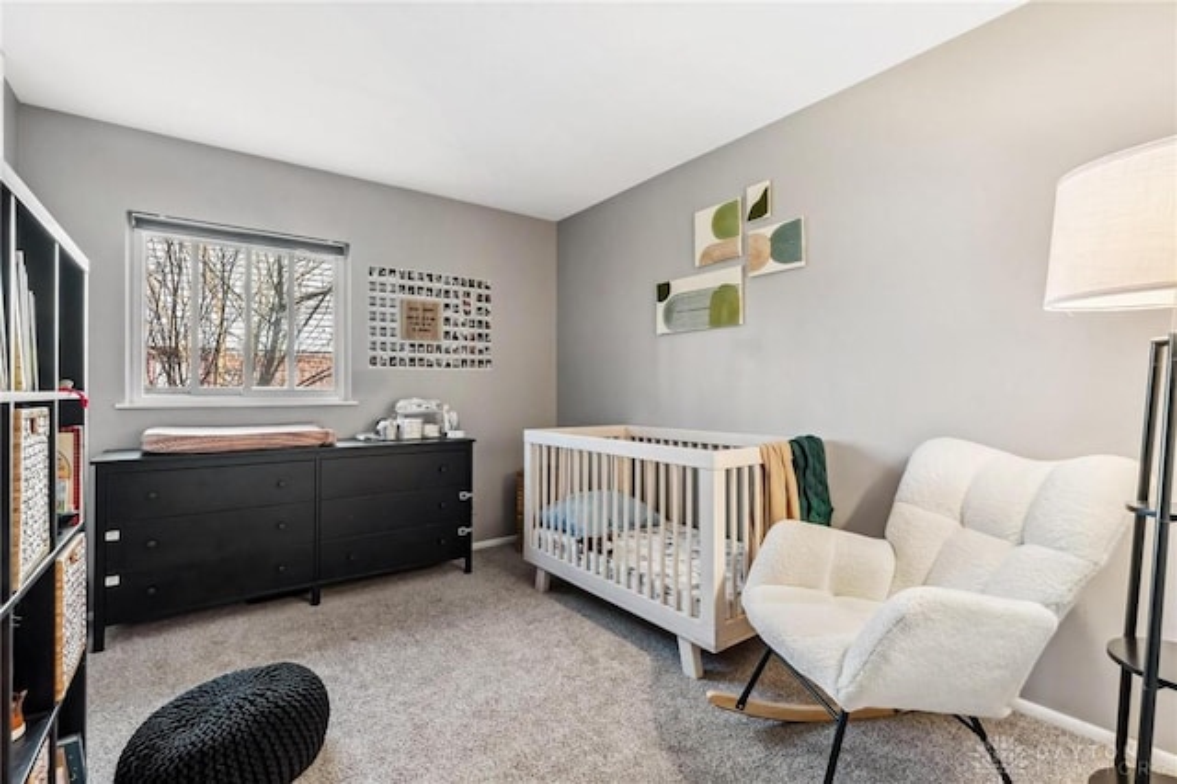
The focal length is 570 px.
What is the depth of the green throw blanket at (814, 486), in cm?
229.9
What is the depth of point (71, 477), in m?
1.426
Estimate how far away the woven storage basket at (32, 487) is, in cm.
107.5
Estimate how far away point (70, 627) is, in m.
1.287
